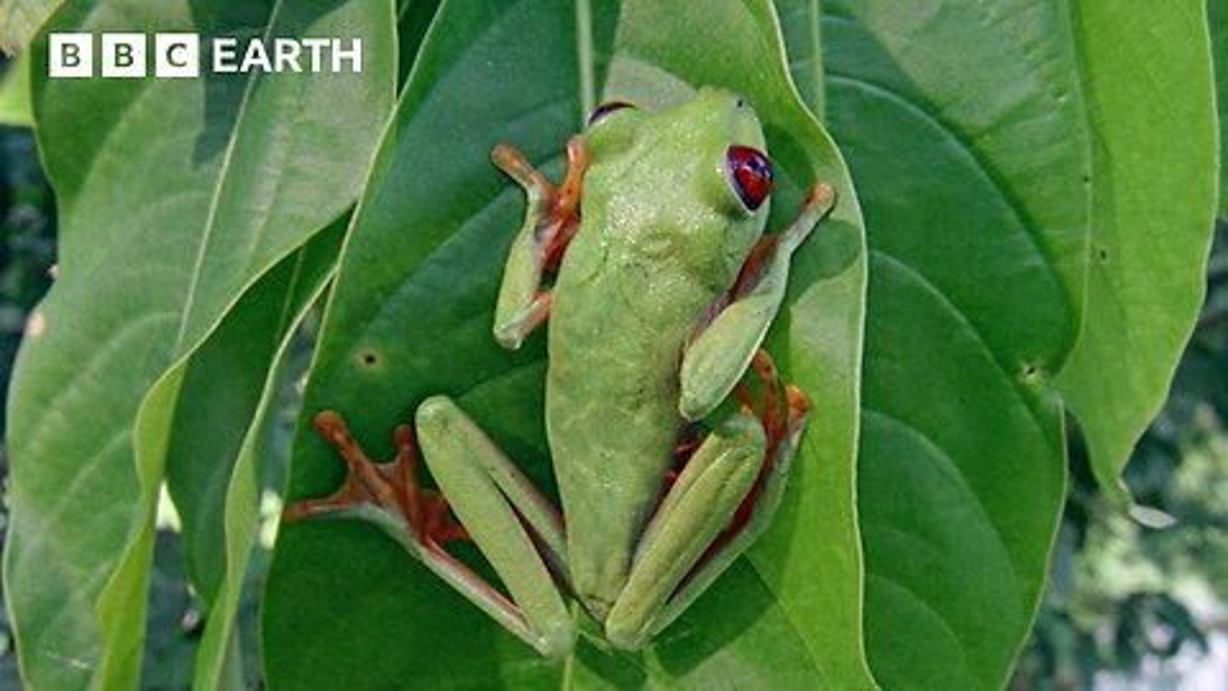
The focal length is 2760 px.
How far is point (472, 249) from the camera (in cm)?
27.1
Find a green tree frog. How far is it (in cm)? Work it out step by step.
Pixel: (615, 382)
Edge pixels: (507, 628), (743, 101)
Size in the image = √((743 − 507)² + (628 − 101)²) = 577 px
Real size ≈ 5.9 cm
Depth = focal length × real size / size in the image = 2760 × 5.9 / 577 = 28.2 cm
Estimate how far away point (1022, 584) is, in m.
0.287
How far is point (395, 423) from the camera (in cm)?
27.2
